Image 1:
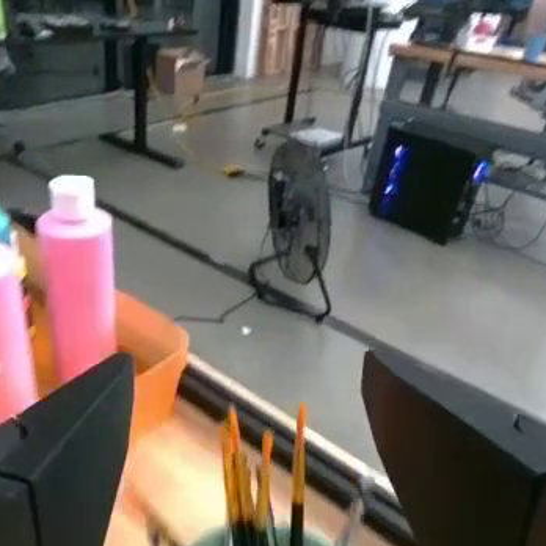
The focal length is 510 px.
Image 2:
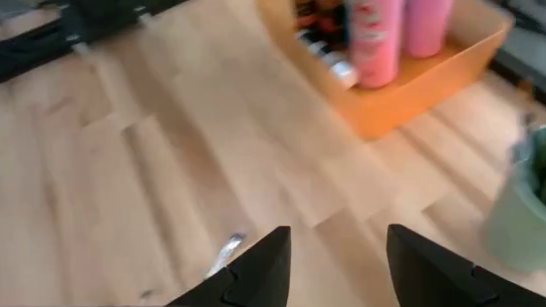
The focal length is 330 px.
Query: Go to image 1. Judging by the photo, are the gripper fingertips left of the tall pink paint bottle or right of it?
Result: right
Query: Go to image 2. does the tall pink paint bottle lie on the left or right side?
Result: right
